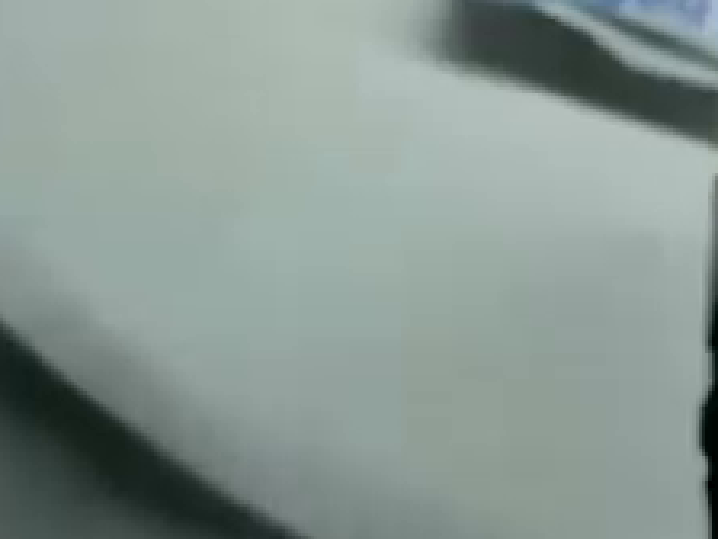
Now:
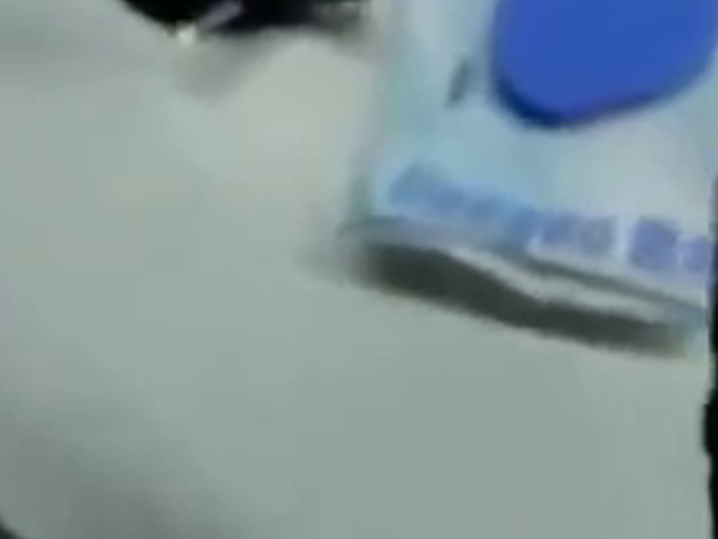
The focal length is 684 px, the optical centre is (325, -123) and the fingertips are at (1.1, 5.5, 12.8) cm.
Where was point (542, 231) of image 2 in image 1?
out of view
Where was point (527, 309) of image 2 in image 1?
[615, 79]
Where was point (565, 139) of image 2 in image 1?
out of view
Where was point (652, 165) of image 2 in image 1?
out of view
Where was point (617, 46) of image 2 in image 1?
out of view
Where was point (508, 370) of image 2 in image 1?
[593, 154]
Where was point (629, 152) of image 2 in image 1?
out of view
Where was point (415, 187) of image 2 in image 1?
out of view
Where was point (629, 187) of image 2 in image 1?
out of view
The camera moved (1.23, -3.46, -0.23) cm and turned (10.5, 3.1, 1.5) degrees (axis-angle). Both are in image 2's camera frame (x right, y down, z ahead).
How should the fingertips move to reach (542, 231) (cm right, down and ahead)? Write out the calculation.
In image 1: out of view, so can't triangulate
Depth by eye ≈ 14.2 cm
Right of the camera ≈ 5.2 cm
Down from the camera ≈ 8.5 cm
Offset = (right, down, depth) - fingertips = (5.2, 8.5, 14.2) - (1.1, 5.5, 12.8) = (4.1, 3.0, 1.4) cm
Between the fingers? no
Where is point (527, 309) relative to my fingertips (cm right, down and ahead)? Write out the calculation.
In image 1: (615, 79)
Lens distortion: too large to triangulate
Depth by eye ≈ 14.6 cm
Right of the camera ≈ 5.2 cm
Down from the camera ≈ 11.2 cm
Offset = (right, down, depth) - fingertips = (5.2, 11.2, 14.6) - (1.1, 5.5, 12.8) = (4.1, 5.7, 1.8) cm
Between the fingers? no
